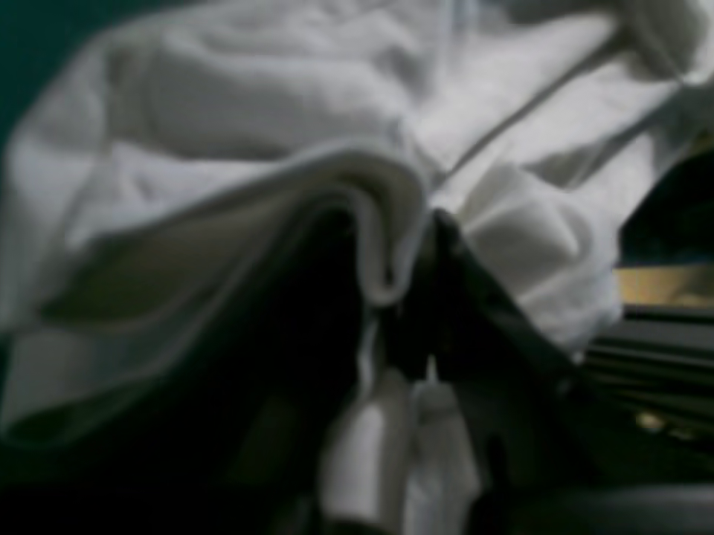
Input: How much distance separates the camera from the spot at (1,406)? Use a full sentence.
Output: The spot at (1,406) has a depth from the camera of 128 mm.
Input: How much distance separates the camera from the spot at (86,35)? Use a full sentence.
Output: From the look of it, the spot at (86,35) is 138 mm from the camera.
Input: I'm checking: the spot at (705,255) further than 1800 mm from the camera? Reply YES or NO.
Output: NO.
